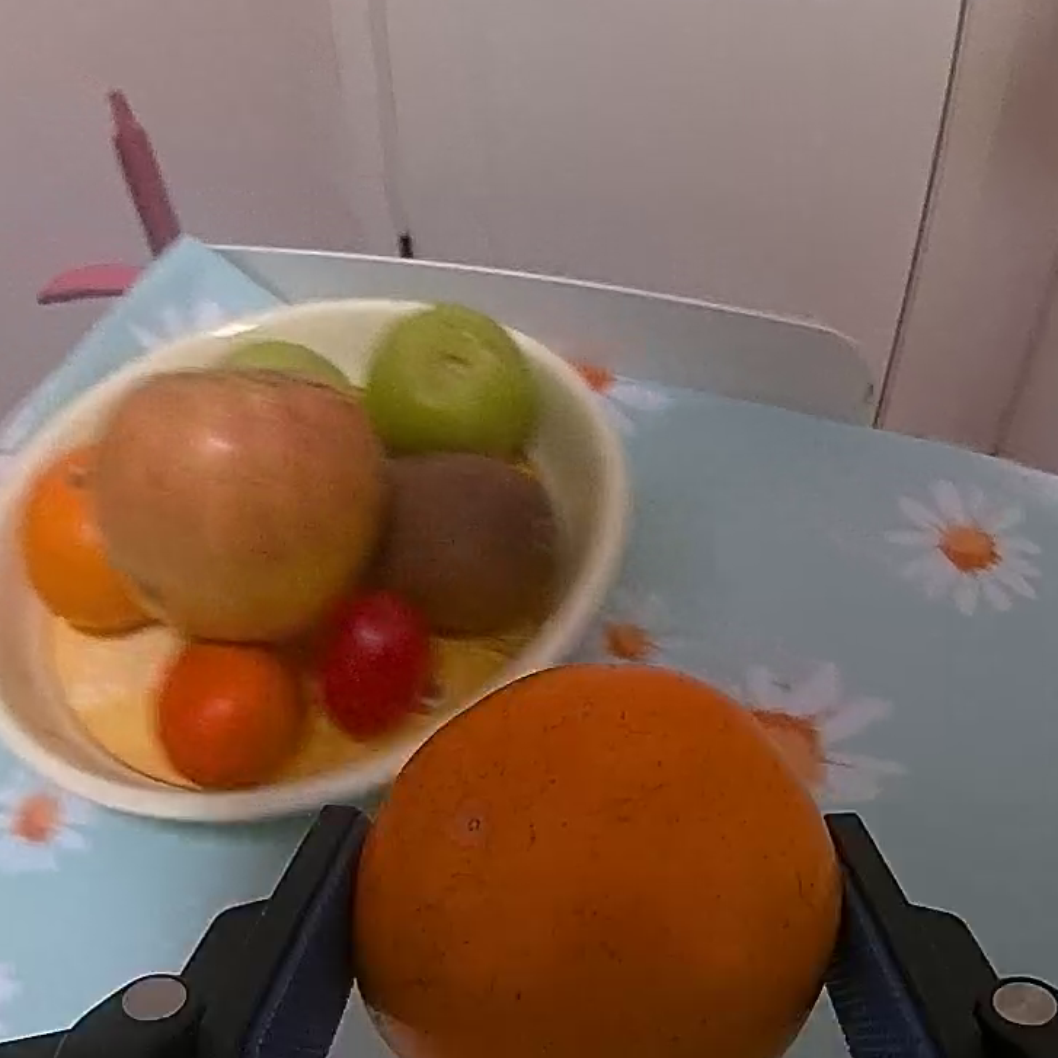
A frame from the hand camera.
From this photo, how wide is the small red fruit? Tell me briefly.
My estimate is 2.6 cm.
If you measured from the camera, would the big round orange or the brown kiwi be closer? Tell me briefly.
The big round orange, by the look of it.
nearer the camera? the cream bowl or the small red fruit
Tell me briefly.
The small red fruit, by the look of it.
